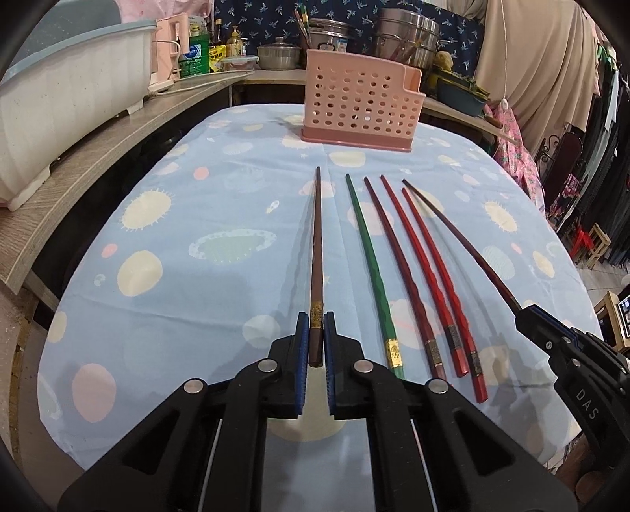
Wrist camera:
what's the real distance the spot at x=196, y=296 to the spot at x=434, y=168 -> About 35.8 centimeters apart.
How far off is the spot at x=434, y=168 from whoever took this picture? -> Depth: 32.6 centimeters.
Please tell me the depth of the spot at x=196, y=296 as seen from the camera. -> That's 15.9 centimeters.
